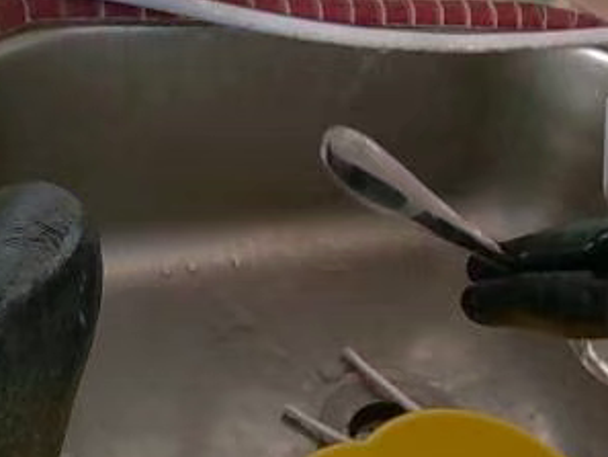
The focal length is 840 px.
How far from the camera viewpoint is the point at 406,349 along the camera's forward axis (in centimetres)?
46.9

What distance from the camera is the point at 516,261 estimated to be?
0.969 feet

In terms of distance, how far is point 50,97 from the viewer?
376mm

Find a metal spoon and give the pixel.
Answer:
(385, 183)

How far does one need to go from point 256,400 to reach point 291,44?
7.19 inches

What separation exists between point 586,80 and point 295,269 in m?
0.215

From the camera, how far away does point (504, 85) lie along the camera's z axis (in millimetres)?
494

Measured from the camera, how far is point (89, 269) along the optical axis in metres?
0.093

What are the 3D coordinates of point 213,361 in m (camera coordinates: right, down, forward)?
(-0.047, 0.068, 0.426)

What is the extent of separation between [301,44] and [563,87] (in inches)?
7.18

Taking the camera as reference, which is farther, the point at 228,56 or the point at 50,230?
the point at 228,56

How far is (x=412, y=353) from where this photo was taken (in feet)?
1.532

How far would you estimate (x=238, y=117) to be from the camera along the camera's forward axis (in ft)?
1.432

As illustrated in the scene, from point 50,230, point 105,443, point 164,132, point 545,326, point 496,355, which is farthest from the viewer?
point 496,355

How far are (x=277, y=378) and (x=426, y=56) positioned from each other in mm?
196

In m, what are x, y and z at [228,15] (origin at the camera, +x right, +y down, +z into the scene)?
(-0.037, -0.105, 0.398)

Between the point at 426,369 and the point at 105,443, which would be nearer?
the point at 105,443

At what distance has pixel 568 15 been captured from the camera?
0.519m
